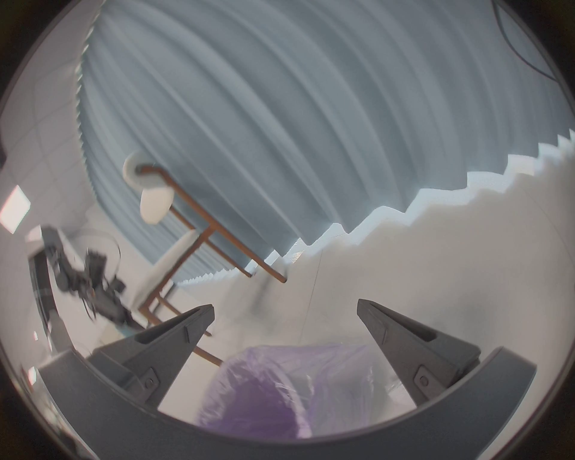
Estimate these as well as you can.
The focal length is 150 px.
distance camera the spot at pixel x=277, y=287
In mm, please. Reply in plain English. The spot at pixel x=277, y=287 has a depth from the camera of 688 mm.
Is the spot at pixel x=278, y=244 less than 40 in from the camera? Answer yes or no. Yes.
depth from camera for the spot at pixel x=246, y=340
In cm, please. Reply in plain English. From the lens, the spot at pixel x=246, y=340 is about 55.3 cm away.
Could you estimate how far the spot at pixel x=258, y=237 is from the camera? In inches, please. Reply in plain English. In this image, the depth of the spot at pixel x=258, y=237 is roughly 33.7 in.
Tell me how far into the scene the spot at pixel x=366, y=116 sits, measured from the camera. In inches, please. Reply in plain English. In camera coordinates, the spot at pixel x=366, y=116 has a depth of 11.8 in.
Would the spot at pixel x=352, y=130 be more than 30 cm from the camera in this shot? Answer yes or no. Yes.
